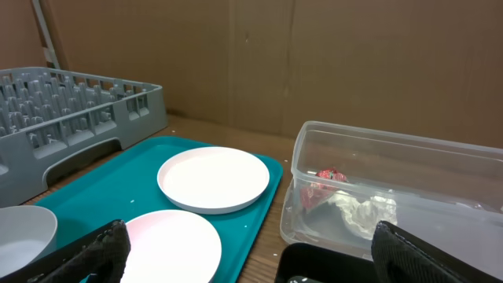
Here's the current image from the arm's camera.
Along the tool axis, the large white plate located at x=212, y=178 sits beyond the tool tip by 30.5 cm.
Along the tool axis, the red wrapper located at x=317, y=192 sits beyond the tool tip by 17.7 cm.
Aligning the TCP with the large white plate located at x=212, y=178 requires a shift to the left.
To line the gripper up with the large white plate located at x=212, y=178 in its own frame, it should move 6.6 cm to the left and 17.3 cm down.
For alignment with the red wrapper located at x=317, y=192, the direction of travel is right.
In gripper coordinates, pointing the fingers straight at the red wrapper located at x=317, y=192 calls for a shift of 7.9 cm to the right and 11.0 cm down.
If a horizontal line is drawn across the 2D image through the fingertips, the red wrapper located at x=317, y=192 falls above it.
